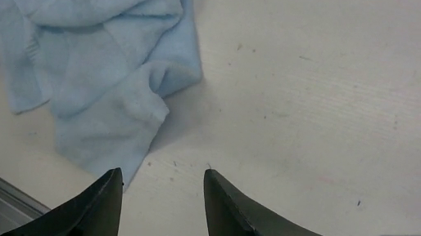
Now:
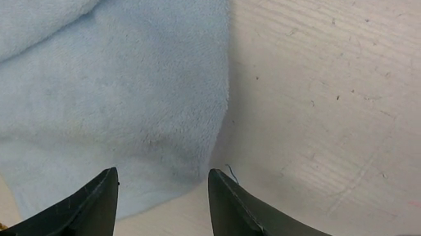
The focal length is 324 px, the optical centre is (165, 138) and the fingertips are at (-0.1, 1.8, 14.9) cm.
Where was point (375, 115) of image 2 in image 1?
[286, 125]
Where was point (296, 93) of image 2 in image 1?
[242, 116]
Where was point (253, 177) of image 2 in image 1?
[224, 170]
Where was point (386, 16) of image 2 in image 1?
[282, 71]
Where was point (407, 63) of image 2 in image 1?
[298, 94]
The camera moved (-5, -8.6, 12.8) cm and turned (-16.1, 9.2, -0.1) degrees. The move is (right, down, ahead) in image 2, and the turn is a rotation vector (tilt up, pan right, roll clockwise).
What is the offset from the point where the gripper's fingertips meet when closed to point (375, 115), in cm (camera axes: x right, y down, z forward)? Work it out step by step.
Match in image 1: (286, 125)
Lens distortion: small
Without the rotation = (286, 125) rotated by (16.1, -9.2, 0.1) degrees = (234, 33)
Disparity in x = 234 - 375 = -141 px
Pixels from centre = 234 - 165 = 69 px
Depth = (focal length * move right - pixels from centre * move ahead) / disparity = (324 * (-5) - 69 * 12.8) / (-141) = (-1620 - 883.2) / (-141) = -2503.2 / (-141) = 17.8 cm
Right of the camera ~ 11.8 cm
Down from the camera ~ -1.3 cm
From the fingertips = (right, down, depth) - fingertips = (11.8, -1.3, 17.8) - (-0.1, 1.8, 14.9) = (11.9, -3.1, 2.9) cm
Would the fingertips close on that exact spot? no
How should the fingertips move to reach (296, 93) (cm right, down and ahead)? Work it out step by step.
Match in image 1: (242, 116)
Lens distortion: small
Without the rotation = (242, 116) rotated by (16.1, -9.2, 0.1) degrees = (191, 22)
Disparity in x = 191 - 296 = -105 px
Pixels from centre = 191 - 165 = 26 px
Depth = (focal length * move right - pixels from centre * move ahead) / disparity = (324 * (-5) - 26 * 12.8) / (-105) = (-1620 - 332.8) / (-105) = -1952.8 / (-105) = 18.6 cm
Right of the camera = (x - centre x) * depth / focal length = (296 - 165) * 18.6 / 324 = 7.5 cm
Down from the camera = (y - centre y) * depth / focal length = (93 - 138) * 18.6 / 324 = -2.6 cm
From the fingertips = (right, down, depth) - fingertips = (7.5, -2.6, 18.6) - (-0.1, 1.8, 14.9) = (7.6, -4.4, 3.7) cm
Would the fingertips close on that exact spot? no
